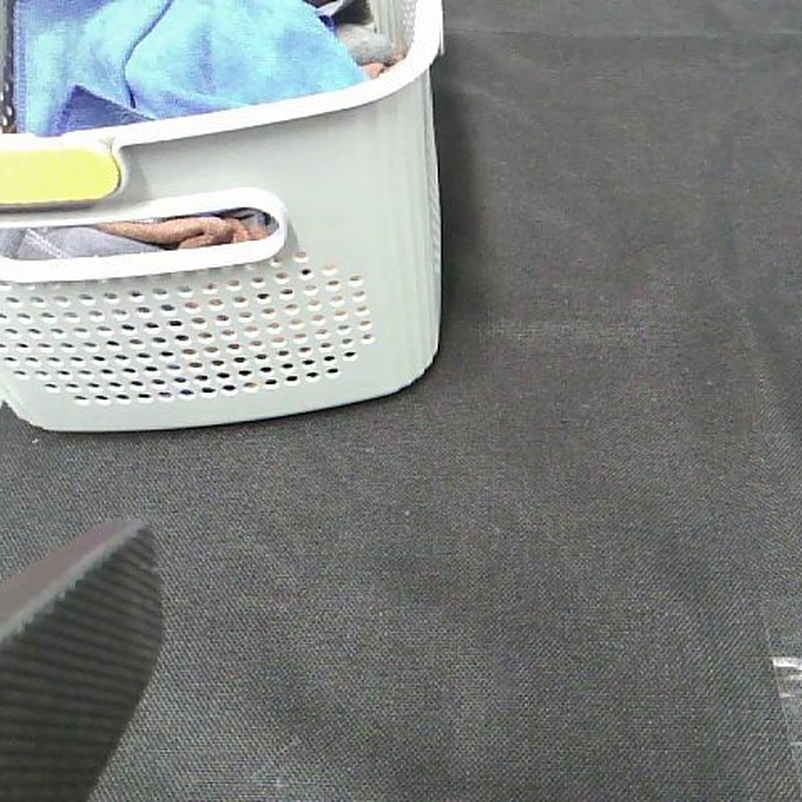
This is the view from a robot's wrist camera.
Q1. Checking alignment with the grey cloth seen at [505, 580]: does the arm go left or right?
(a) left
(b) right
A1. b

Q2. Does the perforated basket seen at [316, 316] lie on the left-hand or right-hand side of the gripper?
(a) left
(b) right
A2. a

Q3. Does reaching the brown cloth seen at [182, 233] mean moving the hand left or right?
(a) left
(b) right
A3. a

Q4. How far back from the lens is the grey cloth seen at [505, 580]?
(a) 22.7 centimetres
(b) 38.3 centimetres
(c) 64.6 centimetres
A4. b

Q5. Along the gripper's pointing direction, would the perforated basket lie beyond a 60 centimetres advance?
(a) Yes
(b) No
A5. b

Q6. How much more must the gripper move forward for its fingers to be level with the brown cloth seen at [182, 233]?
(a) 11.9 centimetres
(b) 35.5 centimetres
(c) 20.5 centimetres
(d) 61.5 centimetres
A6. b

